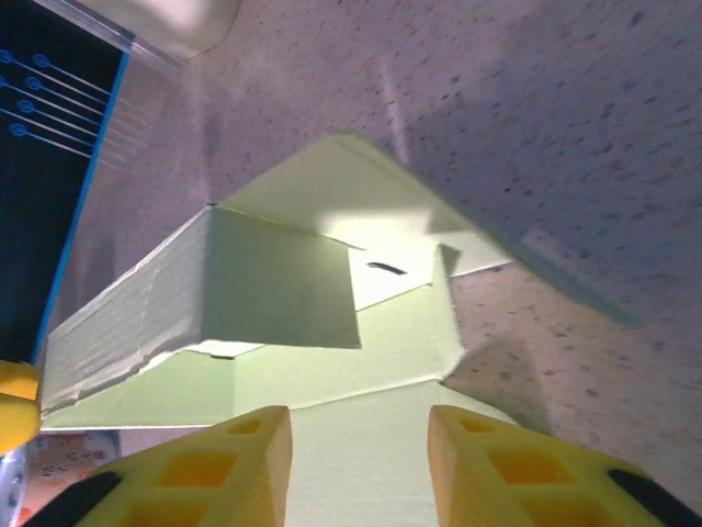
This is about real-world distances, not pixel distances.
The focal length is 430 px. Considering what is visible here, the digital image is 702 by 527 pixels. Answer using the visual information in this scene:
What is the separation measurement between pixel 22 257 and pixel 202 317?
703 millimetres

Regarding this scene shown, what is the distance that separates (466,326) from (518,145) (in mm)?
75

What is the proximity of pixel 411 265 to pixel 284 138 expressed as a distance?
17.1cm

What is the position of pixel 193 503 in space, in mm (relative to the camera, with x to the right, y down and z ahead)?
(-22, 32, 58)

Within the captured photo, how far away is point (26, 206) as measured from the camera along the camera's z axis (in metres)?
0.64

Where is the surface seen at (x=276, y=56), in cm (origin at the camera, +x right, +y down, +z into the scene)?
(-5.7, -16.0, 32.4)

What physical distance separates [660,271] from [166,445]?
139 mm

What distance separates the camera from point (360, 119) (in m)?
0.24

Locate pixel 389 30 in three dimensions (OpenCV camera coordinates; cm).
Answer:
(2.1, -13.4, 24.1)

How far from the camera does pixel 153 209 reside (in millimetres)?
422

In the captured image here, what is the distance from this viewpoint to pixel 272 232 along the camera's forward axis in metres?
0.12

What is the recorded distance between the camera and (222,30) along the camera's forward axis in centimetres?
40.3

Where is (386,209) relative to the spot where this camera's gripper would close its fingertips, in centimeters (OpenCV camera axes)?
(0.7, -5.0, 1.8)

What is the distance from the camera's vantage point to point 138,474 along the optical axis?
63mm

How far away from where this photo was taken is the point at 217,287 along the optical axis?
104mm

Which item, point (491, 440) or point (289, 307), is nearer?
point (491, 440)

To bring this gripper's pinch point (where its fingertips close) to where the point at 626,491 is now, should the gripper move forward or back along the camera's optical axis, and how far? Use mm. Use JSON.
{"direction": "back", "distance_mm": 36}

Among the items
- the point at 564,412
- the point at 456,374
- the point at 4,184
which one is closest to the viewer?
the point at 564,412

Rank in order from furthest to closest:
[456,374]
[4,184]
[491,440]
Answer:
[4,184], [456,374], [491,440]

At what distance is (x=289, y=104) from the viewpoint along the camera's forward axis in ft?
0.97

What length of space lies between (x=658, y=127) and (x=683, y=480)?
0.345 feet

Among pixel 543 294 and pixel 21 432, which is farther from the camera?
pixel 21 432

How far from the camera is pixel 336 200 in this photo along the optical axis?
0.11 m

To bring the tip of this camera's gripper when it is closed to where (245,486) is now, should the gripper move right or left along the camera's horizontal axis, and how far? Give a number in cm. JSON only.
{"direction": "left", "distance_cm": 1.7}

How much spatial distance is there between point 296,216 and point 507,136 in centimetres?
10.6

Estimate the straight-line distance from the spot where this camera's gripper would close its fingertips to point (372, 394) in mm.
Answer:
98

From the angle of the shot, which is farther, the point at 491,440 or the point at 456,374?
the point at 456,374
